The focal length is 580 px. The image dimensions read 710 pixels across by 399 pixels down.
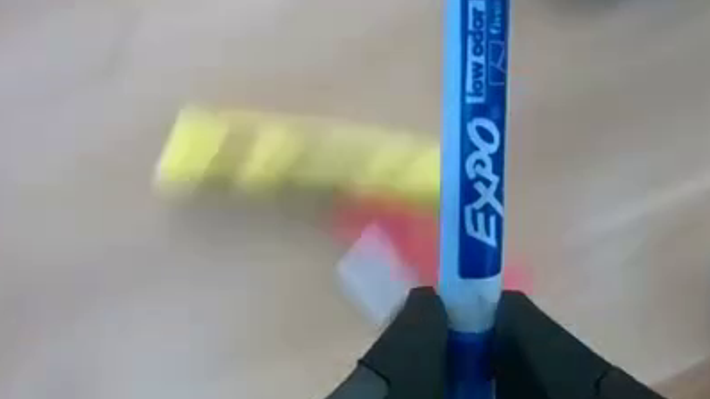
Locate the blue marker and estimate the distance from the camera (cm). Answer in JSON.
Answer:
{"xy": [473, 163], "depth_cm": 8.9}

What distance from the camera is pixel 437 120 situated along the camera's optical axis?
24.2 centimetres

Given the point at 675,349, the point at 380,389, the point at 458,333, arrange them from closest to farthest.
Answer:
the point at 380,389 < the point at 458,333 < the point at 675,349

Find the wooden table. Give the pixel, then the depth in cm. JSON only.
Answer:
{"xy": [27, 74], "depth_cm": 24.7}

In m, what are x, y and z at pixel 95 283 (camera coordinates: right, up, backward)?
(-0.103, -0.034, -0.243)

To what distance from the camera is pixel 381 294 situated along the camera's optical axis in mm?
239

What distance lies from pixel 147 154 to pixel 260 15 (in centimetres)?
7.3

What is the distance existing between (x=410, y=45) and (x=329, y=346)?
0.424 ft

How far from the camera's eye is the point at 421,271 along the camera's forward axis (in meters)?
0.238

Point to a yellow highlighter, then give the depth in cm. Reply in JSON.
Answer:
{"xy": [295, 163], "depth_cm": 24.0}

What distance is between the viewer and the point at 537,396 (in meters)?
0.072

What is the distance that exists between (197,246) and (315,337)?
0.060 m

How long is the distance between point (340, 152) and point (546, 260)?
98 millimetres

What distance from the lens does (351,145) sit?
0.241m

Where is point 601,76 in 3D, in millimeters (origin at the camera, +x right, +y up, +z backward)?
(107, 53, -241)

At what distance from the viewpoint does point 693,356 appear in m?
0.235

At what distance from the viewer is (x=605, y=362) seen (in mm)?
73

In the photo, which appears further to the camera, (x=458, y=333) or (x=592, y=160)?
(x=592, y=160)

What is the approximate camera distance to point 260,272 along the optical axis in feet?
0.793

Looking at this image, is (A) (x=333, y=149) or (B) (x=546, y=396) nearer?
(B) (x=546, y=396)
